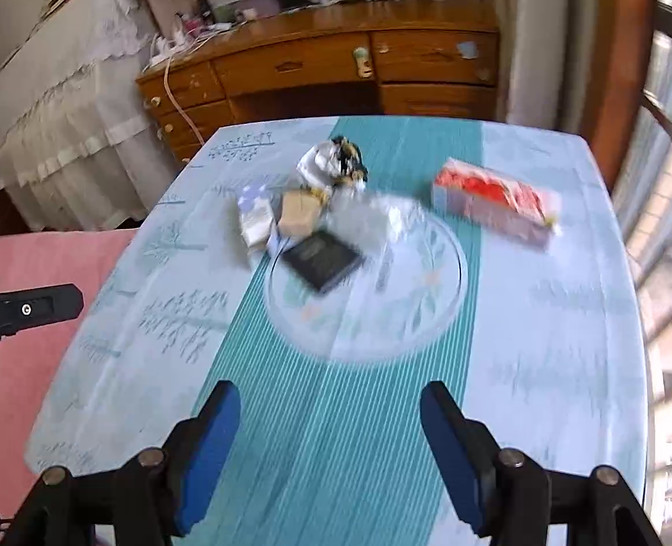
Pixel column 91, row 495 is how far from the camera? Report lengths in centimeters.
5.8
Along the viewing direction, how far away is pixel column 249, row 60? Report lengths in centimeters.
88.6
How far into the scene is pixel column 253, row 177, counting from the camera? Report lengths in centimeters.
48.9
